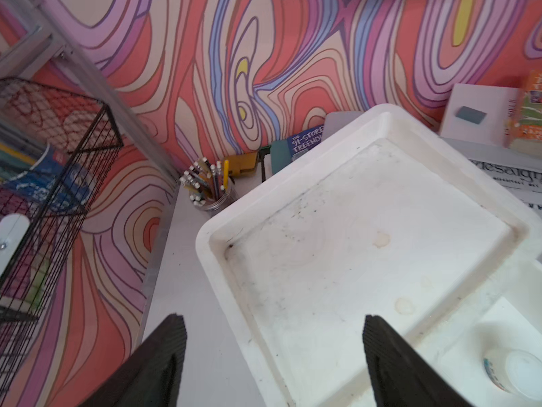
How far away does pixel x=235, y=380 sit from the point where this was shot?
40.7 cm.
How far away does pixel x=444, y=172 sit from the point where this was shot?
23.6 cm.
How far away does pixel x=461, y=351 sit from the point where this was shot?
22.7 cm.
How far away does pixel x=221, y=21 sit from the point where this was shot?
43.0 cm.
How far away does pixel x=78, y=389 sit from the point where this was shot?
41.2 cm.
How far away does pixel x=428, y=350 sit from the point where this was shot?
16.8 cm.
